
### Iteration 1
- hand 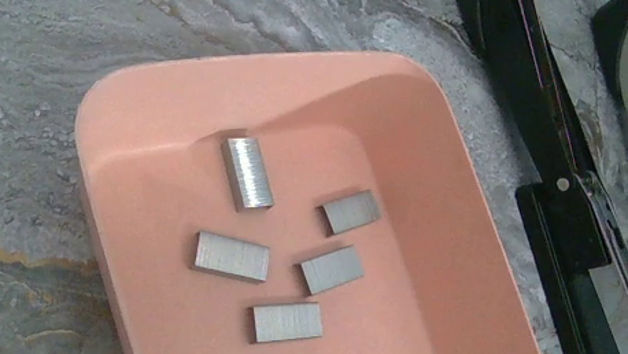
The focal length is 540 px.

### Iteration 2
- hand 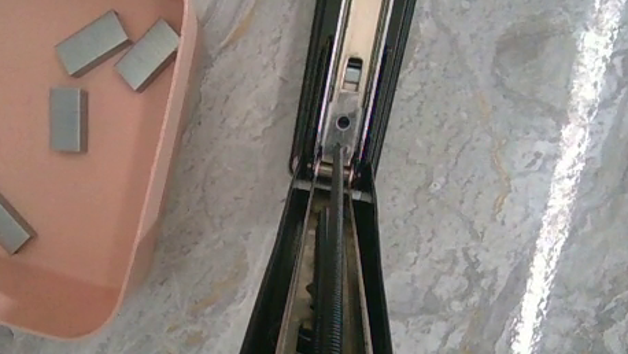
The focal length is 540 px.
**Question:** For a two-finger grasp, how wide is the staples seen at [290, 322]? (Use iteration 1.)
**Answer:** The physical width of the staples seen at [290, 322] comes out to 0.012 m.

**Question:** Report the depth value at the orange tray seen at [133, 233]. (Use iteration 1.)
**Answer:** The orange tray seen at [133, 233] lies at roughly 0.172 m from the camera.

